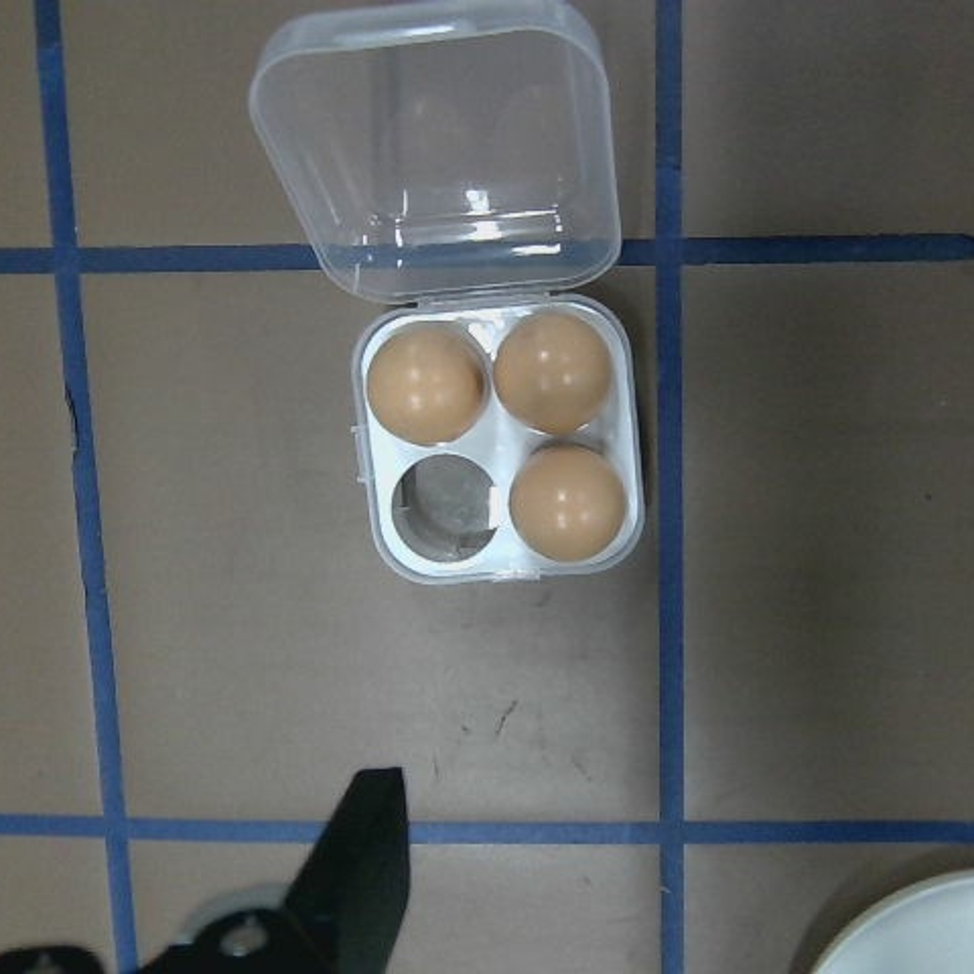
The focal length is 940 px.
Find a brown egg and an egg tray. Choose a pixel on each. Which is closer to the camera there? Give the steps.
Brown egg: at (565, 498), depth ≈ 31.9 cm
Egg tray: at (439, 498), depth ≈ 36.6 cm
Depths: 31.9 < 36.6
Answer: brown egg
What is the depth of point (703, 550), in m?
0.38
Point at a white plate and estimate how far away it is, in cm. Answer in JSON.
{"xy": [930, 928], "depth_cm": 38.8}
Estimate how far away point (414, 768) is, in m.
0.39
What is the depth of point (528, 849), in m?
0.40
